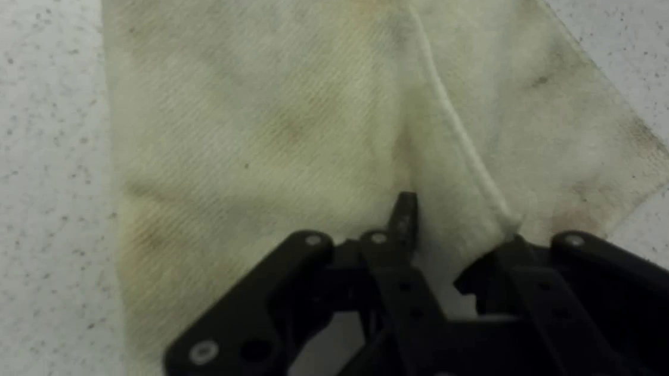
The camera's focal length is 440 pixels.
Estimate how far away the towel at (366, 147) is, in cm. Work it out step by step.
Actual size ≈ 22.1 cm
Edges: (114, 161), (649, 132)
Size in the image = √((649 − 114)² + (161 − 132)²) = 536 px
Depth = focal length × actual size ÷ size in the image = 440 × 22.1 ÷ 536 = 18.1 cm
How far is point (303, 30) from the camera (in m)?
0.17
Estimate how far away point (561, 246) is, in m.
0.12
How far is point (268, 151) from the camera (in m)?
0.17
